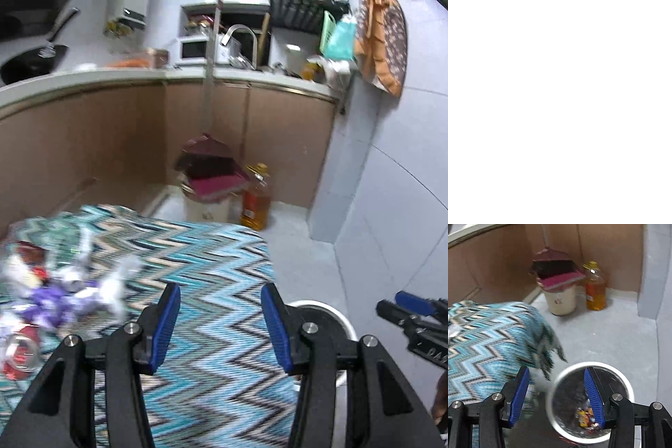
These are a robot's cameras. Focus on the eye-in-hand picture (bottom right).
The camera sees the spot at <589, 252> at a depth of 88.8 centimeters.
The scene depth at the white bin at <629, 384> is 35.3 centimeters.
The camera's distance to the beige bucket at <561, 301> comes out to 93.5 centimeters.
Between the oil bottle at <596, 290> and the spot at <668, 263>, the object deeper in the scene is the oil bottle at <596, 290>.
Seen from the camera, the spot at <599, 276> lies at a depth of 85.5 centimeters.
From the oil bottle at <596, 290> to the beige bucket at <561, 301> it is 24.8 centimeters.
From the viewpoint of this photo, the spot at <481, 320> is 32.8 centimeters away.
